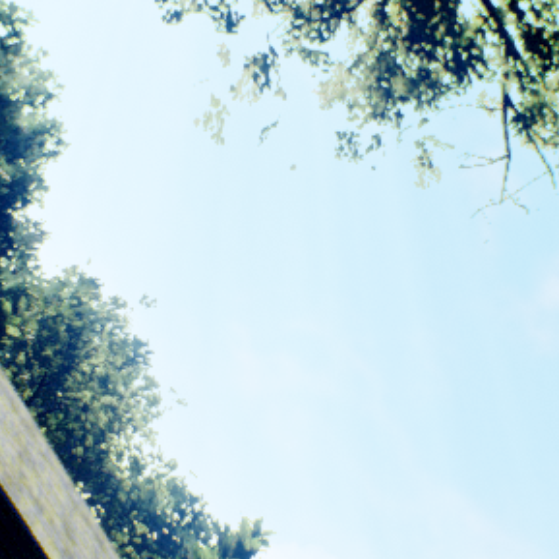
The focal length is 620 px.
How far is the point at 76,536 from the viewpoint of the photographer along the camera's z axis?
1799 centimetres

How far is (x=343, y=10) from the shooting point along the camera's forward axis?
13.3 metres

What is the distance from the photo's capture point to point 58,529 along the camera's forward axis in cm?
1674

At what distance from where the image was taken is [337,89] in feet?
60.7

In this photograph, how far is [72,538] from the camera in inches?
688

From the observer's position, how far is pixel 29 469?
56.4ft
